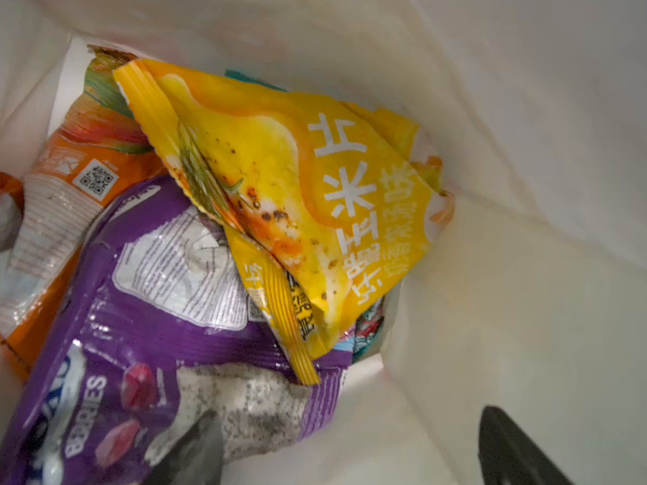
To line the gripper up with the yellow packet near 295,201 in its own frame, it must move 3 cm up.
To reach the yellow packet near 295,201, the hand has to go left.
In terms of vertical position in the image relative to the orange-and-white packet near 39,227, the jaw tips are further down.
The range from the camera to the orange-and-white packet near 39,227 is 13 cm.
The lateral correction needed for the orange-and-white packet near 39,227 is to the left.
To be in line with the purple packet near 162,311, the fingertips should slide 7 cm left.
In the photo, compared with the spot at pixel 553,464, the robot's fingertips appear higher.
